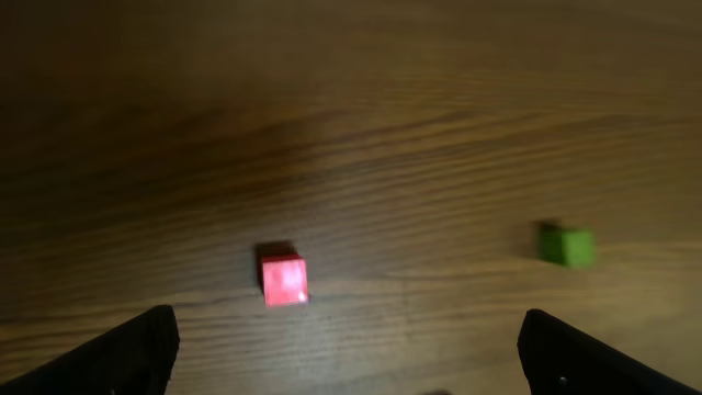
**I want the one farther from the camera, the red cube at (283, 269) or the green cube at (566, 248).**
green cube

